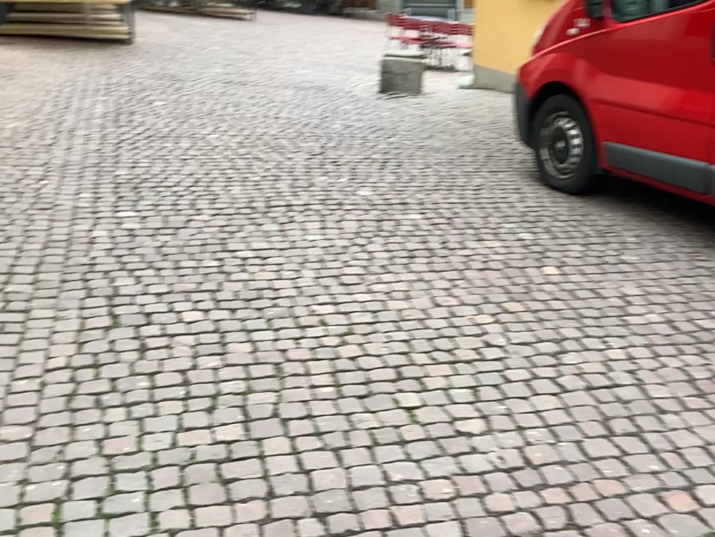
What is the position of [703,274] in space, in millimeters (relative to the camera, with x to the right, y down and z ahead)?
(1693, 30, 4602)

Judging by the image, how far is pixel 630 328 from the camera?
155 inches

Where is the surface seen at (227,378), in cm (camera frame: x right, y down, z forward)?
(-46, 39, 345)

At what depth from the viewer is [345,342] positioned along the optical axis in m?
3.77

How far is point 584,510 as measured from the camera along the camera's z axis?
8.72 feet

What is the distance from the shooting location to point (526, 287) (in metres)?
4.37

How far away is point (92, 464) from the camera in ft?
9.50

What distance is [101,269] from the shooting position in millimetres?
4513

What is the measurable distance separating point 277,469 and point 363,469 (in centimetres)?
25

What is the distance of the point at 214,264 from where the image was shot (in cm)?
458

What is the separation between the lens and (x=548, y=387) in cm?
340

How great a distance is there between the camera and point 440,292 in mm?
4287

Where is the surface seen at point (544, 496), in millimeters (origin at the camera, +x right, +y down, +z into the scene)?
(534, 650, 2723)
